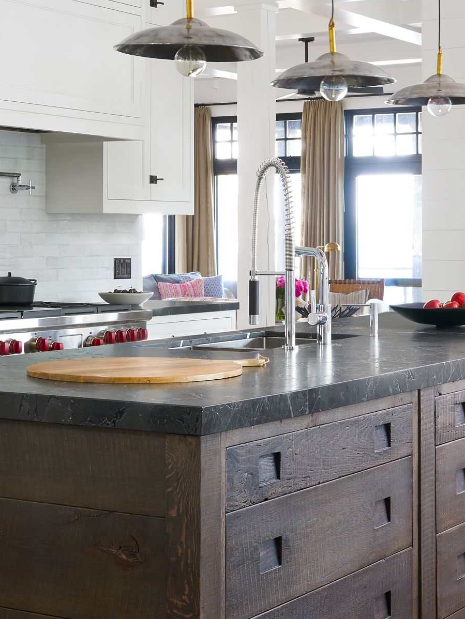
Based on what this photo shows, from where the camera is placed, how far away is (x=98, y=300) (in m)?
6.27

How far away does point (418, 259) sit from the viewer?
1283 cm

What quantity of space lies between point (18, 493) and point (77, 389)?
244 mm

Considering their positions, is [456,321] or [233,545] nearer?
[233,545]

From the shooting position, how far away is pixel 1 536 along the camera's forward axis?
2583 millimetres

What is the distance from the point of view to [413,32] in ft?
31.8

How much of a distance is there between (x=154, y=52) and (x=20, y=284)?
6.15 feet

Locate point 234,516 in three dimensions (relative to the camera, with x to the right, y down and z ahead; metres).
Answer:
(0.00, 0.41, 2.45)

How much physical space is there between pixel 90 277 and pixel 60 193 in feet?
1.77

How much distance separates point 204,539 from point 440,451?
113 centimetres

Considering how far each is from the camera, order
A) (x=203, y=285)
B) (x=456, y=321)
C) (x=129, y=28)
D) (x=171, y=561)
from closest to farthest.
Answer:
(x=171, y=561)
(x=456, y=321)
(x=129, y=28)
(x=203, y=285)

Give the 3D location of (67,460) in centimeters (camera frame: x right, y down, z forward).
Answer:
(-33, 30, 249)

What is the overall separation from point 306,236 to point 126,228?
6.82 meters

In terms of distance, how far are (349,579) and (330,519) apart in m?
0.18

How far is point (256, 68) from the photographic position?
7.42m

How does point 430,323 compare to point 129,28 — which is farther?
point 129,28

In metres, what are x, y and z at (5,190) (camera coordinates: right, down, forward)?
(-1.06, -0.56, 5.72)

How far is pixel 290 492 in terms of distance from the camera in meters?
2.63

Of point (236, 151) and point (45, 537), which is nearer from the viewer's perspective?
point (45, 537)

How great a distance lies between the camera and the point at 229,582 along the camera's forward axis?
7.96 feet

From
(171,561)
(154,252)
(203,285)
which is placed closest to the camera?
(171,561)

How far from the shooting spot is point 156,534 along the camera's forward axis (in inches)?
93.6

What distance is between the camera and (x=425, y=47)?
22.3ft
